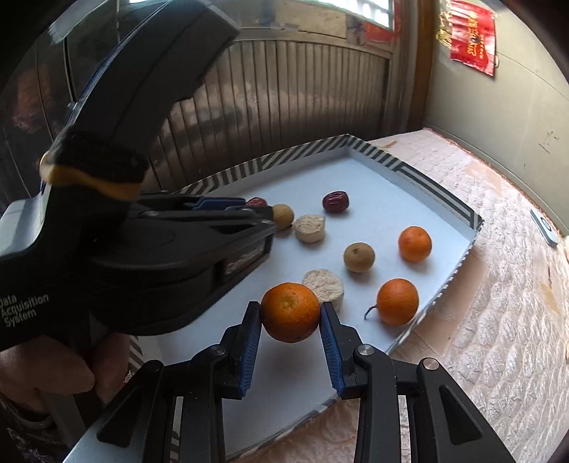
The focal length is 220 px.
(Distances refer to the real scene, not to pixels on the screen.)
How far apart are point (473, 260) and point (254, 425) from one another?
0.252 meters

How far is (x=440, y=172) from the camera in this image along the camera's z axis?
290 millimetres

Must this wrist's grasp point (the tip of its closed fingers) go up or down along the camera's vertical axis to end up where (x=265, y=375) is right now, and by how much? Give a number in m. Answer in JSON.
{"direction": "down", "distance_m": 0.042}

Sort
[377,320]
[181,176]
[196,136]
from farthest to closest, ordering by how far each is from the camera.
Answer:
[181,176] > [196,136] > [377,320]

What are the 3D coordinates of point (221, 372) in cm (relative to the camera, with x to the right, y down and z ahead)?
(-2.4, 4.3, 6.9)

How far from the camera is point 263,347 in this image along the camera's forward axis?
0.454 feet

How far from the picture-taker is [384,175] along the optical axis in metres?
0.259

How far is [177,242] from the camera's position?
0.053 meters

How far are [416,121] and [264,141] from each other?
0.594 metres

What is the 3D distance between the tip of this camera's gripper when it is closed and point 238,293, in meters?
0.052

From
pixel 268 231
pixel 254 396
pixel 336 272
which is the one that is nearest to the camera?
pixel 268 231

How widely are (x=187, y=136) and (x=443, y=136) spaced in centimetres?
62.6

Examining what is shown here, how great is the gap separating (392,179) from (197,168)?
0.293m

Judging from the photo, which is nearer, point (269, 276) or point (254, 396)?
point (254, 396)

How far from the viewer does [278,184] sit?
253 millimetres

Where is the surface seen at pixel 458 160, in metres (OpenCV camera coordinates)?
(0.380, -0.205, 0.338)

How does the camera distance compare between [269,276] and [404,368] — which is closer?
[404,368]

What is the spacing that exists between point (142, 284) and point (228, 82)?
13.50 inches

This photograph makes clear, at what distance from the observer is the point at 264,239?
95 millimetres

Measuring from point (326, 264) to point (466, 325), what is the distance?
0.139 metres

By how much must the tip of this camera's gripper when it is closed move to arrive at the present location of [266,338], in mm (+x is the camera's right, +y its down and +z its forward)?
(-14, 22, 13)

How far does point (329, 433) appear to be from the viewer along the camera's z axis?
0.325 feet

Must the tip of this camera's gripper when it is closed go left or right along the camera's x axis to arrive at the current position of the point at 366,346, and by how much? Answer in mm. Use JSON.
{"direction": "right", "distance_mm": 31}

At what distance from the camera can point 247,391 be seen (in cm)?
11.9

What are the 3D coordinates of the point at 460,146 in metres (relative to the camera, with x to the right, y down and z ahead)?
(0.471, -0.288, 0.398)

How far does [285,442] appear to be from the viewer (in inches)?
3.81

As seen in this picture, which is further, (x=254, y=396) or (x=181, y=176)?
(x=181, y=176)
